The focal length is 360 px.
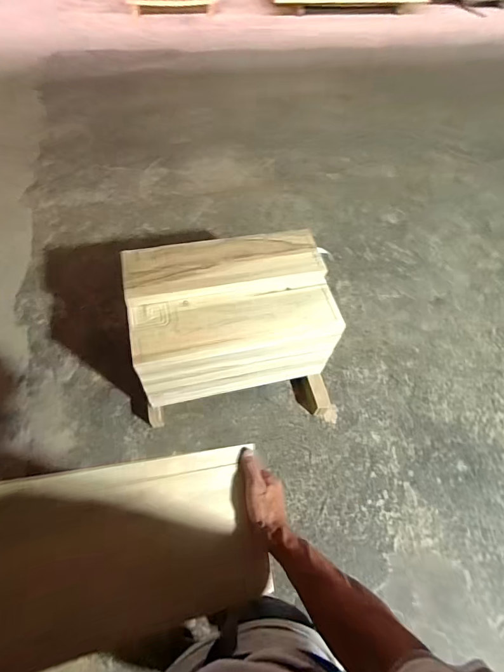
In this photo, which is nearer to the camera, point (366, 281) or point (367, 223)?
point (366, 281)

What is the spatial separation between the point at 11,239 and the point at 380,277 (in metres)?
2.058

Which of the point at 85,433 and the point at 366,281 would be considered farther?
the point at 366,281

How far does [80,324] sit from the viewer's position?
170.3 cm

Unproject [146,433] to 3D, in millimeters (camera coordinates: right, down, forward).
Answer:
(-424, 393, 1457)

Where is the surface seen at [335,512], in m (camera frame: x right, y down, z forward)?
(0.307, 0.647, 1.326)

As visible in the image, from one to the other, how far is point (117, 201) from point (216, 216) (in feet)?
2.031

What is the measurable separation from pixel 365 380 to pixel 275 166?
1601mm

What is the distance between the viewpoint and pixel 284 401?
1.562m

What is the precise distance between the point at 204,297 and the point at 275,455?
679 mm

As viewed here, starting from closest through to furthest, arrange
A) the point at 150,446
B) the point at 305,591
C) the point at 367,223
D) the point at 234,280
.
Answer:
the point at 305,591 < the point at 234,280 < the point at 150,446 < the point at 367,223

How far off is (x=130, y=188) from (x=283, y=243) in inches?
56.12

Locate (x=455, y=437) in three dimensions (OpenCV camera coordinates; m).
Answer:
(0.840, 0.418, 1.490)

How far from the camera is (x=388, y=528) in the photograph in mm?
1297

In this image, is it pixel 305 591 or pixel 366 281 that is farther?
pixel 366 281

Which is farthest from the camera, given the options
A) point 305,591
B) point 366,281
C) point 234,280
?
point 366,281

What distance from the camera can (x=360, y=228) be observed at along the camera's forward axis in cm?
222.0

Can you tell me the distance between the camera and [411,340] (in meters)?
1.751

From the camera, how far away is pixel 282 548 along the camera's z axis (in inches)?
19.36

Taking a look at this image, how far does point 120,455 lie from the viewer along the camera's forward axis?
1411 millimetres

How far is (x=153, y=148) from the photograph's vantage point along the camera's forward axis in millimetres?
2562

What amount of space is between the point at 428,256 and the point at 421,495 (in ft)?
4.169

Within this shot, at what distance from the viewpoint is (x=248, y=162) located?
2467 mm
